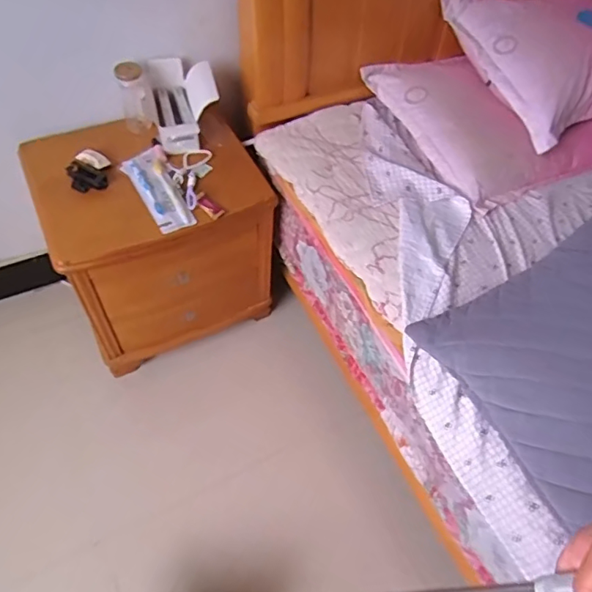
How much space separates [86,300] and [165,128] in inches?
16.04

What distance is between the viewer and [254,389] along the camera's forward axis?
1.520 metres

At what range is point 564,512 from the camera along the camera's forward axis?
0.729m

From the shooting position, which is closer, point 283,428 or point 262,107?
point 262,107

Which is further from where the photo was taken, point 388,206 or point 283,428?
point 283,428

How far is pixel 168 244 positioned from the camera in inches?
42.07

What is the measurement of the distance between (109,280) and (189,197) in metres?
0.239

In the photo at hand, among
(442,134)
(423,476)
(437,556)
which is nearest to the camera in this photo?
(423,476)

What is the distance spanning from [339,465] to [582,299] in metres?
0.915

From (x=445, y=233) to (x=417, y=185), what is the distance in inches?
4.98

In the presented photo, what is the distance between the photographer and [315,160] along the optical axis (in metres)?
1.154

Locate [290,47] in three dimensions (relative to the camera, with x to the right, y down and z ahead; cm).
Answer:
(-1.2, -56.2, 117.5)

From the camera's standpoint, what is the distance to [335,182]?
44.14 inches

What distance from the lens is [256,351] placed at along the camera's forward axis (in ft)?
4.971

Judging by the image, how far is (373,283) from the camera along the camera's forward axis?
100.2cm

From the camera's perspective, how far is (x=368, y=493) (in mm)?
1485

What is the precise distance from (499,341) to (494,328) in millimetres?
20

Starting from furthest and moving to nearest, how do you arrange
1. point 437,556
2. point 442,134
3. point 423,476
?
point 437,556 → point 442,134 → point 423,476

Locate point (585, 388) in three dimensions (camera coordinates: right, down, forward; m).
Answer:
(0.420, 0.135, 0.742)

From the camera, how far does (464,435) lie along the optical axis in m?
0.840

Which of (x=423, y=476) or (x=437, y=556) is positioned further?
(x=437, y=556)

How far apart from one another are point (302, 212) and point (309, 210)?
23mm

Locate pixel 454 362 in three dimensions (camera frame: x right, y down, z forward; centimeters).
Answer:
(25.0, 10.5, 81.0)
